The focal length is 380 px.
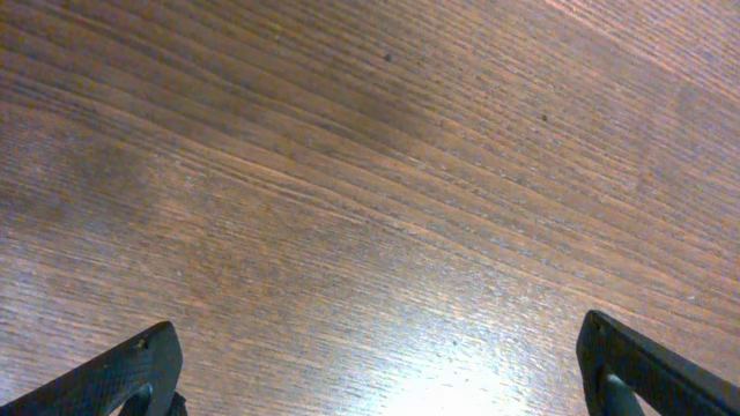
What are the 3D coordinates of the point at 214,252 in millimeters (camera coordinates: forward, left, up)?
(130, 54, -15)

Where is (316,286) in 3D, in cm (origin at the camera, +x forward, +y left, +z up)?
(13.9, 2.0, -2.8)

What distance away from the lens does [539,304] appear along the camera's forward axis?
15.9cm

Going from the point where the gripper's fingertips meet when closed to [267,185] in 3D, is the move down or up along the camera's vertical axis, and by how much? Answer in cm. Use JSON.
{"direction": "up", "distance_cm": 4.2}

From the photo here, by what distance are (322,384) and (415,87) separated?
0.12m

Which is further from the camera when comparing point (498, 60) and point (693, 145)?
point (693, 145)

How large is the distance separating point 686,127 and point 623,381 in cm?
15.1

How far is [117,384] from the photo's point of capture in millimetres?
67

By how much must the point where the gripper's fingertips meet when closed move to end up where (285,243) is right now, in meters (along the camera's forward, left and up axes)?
(0.040, 0.030, 0.021)

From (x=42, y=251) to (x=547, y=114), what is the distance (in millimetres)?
188

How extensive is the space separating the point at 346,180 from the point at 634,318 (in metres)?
0.15

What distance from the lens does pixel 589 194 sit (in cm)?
16.0

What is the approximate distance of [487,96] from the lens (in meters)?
0.15

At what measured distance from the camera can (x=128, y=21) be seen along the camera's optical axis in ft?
0.39

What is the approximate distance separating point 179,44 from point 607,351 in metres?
0.15

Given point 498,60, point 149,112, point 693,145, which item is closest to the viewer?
point 149,112

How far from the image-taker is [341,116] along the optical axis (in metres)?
0.14

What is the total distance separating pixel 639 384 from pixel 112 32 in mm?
166

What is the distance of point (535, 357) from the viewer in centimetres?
16.1

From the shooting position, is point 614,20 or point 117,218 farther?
point 614,20

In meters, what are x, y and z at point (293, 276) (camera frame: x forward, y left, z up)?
(0.137, 0.028, -0.025)

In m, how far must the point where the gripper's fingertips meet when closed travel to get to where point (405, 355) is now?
0.06

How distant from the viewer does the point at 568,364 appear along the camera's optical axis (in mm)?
91

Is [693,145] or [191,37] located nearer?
[191,37]

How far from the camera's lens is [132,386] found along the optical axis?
71 mm

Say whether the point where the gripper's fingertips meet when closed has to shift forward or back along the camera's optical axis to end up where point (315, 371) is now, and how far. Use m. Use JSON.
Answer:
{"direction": "forward", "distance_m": 0.047}

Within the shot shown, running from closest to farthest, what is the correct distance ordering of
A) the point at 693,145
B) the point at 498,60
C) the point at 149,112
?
the point at 149,112
the point at 498,60
the point at 693,145
